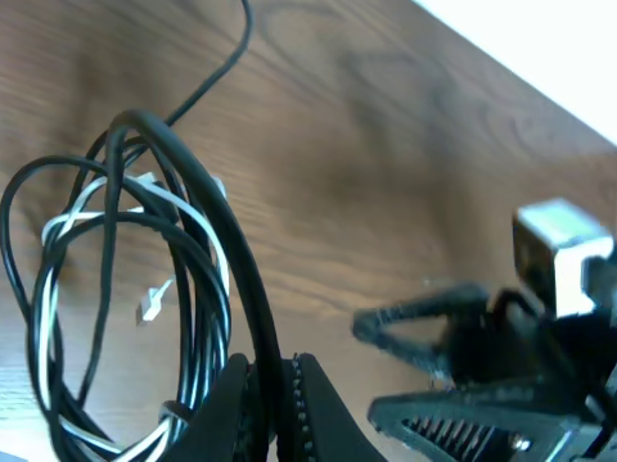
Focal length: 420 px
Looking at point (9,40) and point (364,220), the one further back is point (364,220).
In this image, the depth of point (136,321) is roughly 29.3 centimetres.
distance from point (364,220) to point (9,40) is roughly 32.4 centimetres
